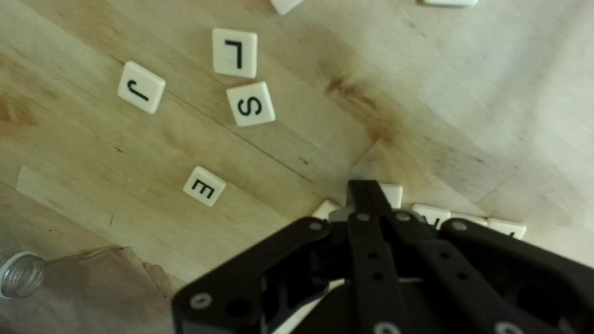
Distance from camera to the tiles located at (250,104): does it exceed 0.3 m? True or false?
false
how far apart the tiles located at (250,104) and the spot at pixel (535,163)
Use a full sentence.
The Euclidean distance from the tiles located at (250,104) to the spot at pixel (535,163) measures 0.133 m.
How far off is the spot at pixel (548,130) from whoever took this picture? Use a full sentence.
Looking through the camera, the spot at pixel (548,130) is about 0.147 m away.
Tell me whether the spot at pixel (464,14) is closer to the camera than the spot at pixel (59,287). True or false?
true
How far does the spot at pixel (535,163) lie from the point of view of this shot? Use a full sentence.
The z-distance from the camera to the spot at pixel (535,163) is 0.156 m.
